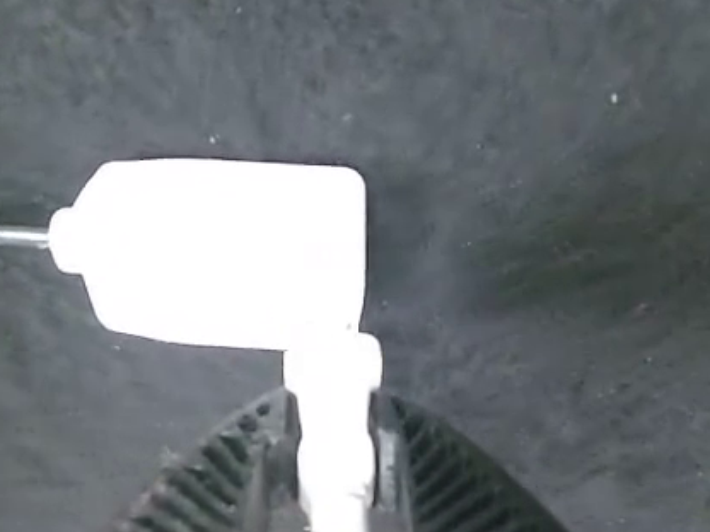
Guess how far the white rectangular outlet socket at (226, 253) is from the lens.
Answer: About 138 mm
What's the distance from my viewpoint to the small white two-prong plug at (333, 362)?
Answer: About 132 mm
I'd like the distance from the camera to pixel (707, 435).
Answer: About 158 mm
I need the actual distance from pixel (487, 256) to the white rectangular outlet socket at (226, 253), not the on-screen one.
Answer: About 47 mm
Distance of pixel (33, 312) from the lens?
Answer: About 169 mm
What's the distance to pixel (487, 256) from the camera position?
Answer: About 142 mm
Distance of the small white two-prong plug at (333, 362) relative to pixel (461, 328)?
Answer: About 32 mm
